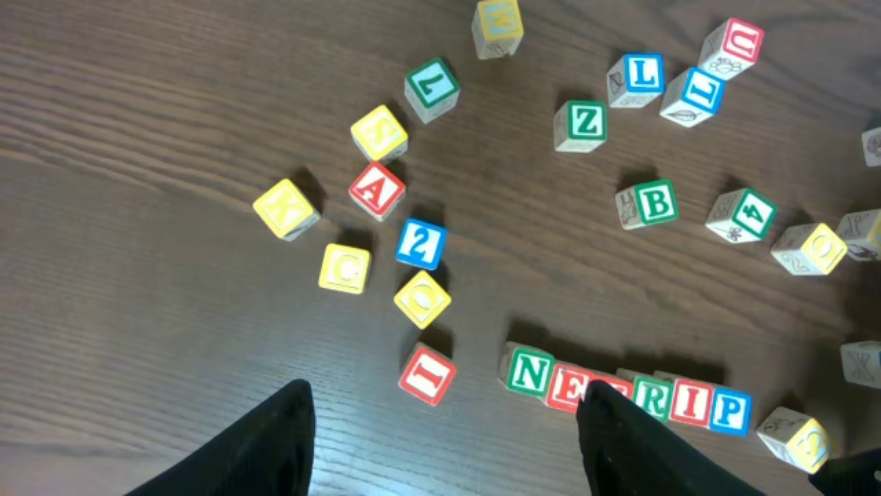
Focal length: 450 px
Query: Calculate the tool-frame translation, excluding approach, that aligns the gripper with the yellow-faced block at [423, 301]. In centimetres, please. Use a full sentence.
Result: To line the gripper up with the yellow-faced block at [423, 301] in its own frame, it should move 1.4 cm to the left and 9.5 cm down.
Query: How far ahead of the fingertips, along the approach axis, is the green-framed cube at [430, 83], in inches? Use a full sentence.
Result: The gripper's remaining advance to be level with the green-framed cube at [430, 83] is 10.5 in.
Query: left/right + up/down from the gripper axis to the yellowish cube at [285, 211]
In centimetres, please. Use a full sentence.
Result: To line the gripper up with the yellowish cube at [285, 211] in its own frame, it should move 10.7 cm to the left and 3.8 cm down.
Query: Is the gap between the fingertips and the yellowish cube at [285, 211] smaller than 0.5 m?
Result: Yes.
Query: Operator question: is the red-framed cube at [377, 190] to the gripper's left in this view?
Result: Yes.
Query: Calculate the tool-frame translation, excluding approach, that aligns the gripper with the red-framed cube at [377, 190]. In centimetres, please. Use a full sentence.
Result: The alignment correction needed for the red-framed cube at [377, 190] in the gripper frame is 4.5 cm to the left and 2.8 cm down.
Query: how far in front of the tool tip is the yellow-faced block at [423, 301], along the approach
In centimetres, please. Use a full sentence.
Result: Ignoring sideways offset, the yellow-faced block at [423, 301] is ahead of the fingertips along the tool axis by 18.9 cm.
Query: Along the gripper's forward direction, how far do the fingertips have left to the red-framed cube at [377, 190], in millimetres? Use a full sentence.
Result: The fingertips would draw level with the red-framed cube at [377, 190] after a forward move of 224 mm.
